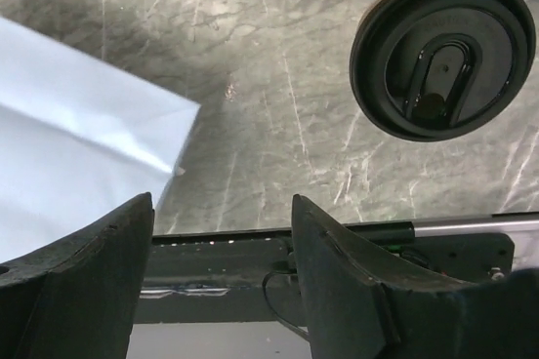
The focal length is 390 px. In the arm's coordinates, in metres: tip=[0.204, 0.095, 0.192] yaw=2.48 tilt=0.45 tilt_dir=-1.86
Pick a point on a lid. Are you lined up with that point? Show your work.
Lid: pixel (442, 57)
Where the gripper would land: (269, 80)
Error right in the image: about 0.095 m
Error up in the image: about 0.042 m
Image right, in the arm's axes = (cos(yaw), sin(yaw)) = (cos(2.48), sin(2.48)) = (-0.789, 0.614)
Image up, in the arm's axes = (-sin(yaw), cos(yaw)) = (-0.614, -0.789)
Move = error right * image right + error up * image up = 0.095 * (-0.789, 0.614) + 0.042 * (-0.614, -0.789) = (-0.101, 0.025) m
New position = tip + move = (0.204, 0.095) + (-0.101, 0.025) = (0.103, 0.120) m
Length of the move = sqrt((-0.101)^2 + 0.025^2) = 0.104 m
Lined up (within 0.02 m)? 0.104 >= 0.02, so no
